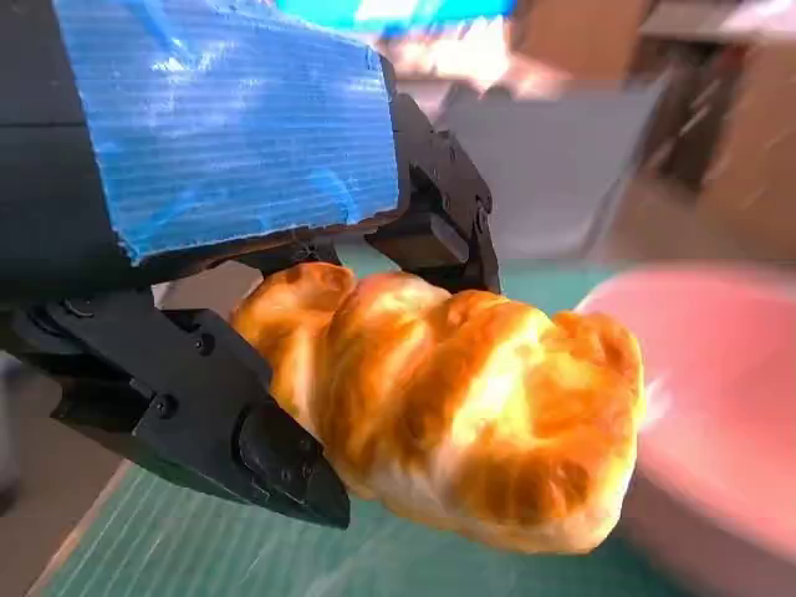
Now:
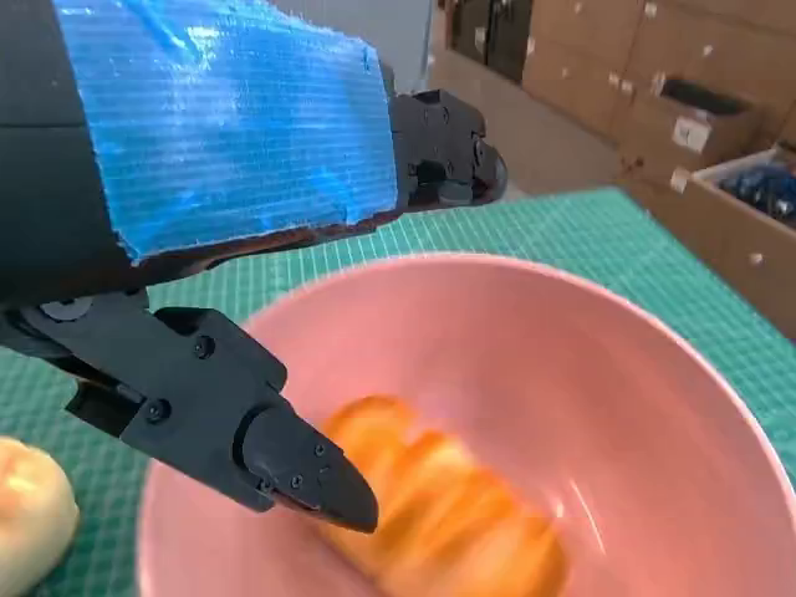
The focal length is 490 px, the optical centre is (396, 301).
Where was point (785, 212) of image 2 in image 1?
out of view
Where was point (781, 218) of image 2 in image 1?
out of view
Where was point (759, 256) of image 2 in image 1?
out of view
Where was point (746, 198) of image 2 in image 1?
out of view
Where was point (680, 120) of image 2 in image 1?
out of view
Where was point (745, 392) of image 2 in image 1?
out of view
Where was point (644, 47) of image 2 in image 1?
out of view
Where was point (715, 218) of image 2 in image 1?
out of view
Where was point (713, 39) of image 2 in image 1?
out of view
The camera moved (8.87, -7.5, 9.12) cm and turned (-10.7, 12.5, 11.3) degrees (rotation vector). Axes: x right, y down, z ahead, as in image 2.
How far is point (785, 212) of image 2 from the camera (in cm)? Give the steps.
Match in image 1: out of view, so can't triangulate
Depth by eye ≈ 120.1 cm
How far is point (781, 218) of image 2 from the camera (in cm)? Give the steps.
Match in image 1: out of view, so can't triangulate
Depth by eye ≈ 119.4 cm
